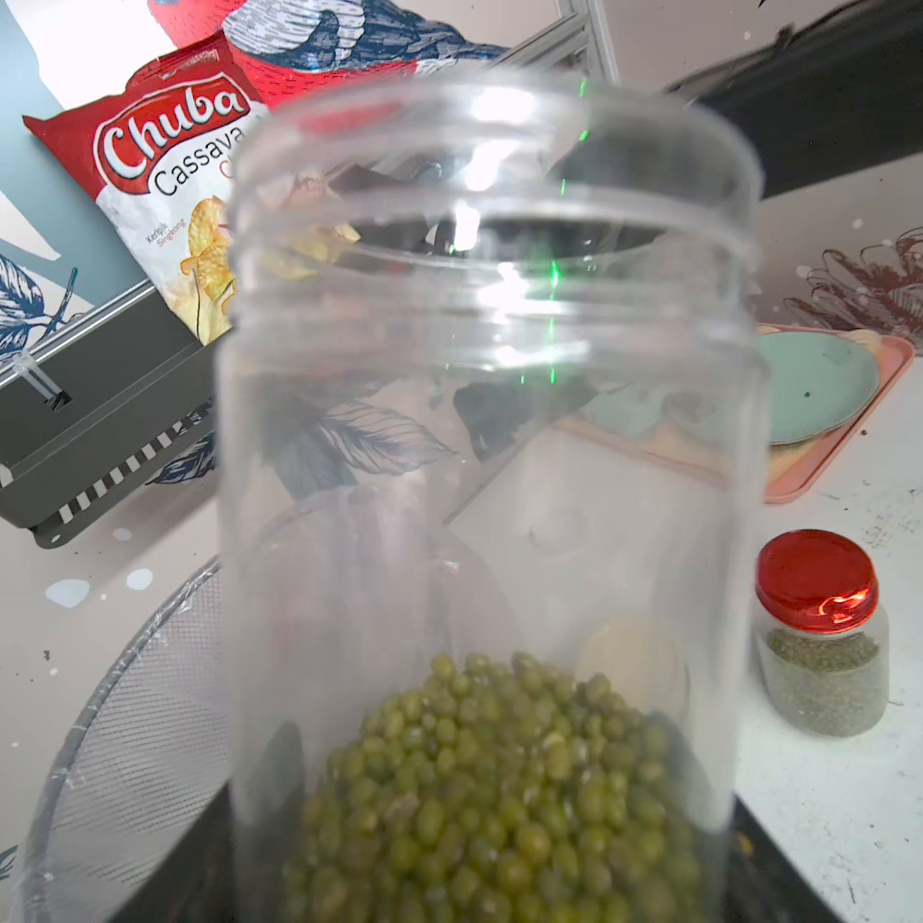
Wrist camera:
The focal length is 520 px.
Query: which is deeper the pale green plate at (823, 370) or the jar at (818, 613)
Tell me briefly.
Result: Farther: the pale green plate
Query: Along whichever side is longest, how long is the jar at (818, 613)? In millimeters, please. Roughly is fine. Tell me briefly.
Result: Roughly 140 mm at its longest.
